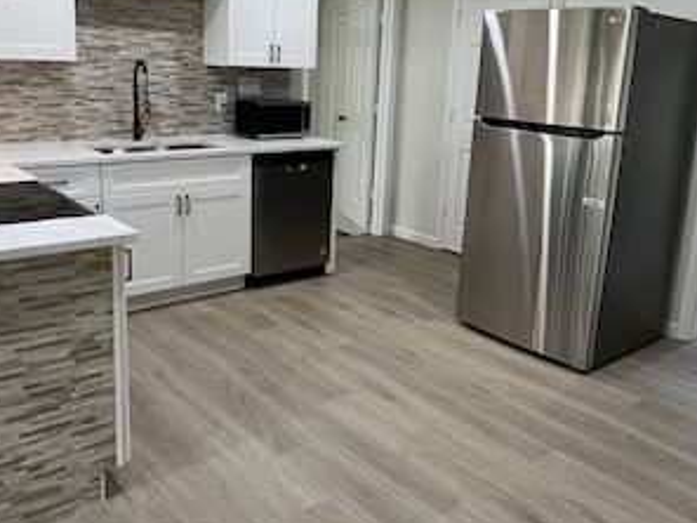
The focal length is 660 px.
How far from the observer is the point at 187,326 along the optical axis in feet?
12.0

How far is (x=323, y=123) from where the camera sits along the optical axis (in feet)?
21.1

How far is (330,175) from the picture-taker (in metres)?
4.33

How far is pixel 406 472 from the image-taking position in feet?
8.17

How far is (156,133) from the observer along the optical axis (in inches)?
165

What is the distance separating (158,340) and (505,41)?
7.76 feet

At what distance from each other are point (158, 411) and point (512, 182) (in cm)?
201

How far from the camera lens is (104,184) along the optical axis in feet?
11.3

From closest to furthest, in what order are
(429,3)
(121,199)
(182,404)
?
(182,404)
(121,199)
(429,3)

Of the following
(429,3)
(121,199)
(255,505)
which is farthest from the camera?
(429,3)

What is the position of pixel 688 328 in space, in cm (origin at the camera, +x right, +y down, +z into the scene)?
(193, 36, 376)

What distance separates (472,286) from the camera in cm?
371

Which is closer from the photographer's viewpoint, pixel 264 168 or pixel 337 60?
pixel 264 168

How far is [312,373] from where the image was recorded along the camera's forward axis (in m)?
3.20

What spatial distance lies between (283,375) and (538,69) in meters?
1.93

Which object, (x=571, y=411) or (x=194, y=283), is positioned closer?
(x=571, y=411)

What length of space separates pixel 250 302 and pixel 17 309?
2.12 m

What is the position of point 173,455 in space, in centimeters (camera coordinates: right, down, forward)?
(-65, 70, 253)

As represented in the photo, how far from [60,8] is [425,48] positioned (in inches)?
115

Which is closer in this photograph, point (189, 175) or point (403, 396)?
point (403, 396)

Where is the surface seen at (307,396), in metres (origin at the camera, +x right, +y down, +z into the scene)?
(-0.18, 0.58, 2.98)

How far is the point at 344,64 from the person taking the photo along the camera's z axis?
5.96m

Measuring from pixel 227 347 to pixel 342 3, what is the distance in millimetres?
3916
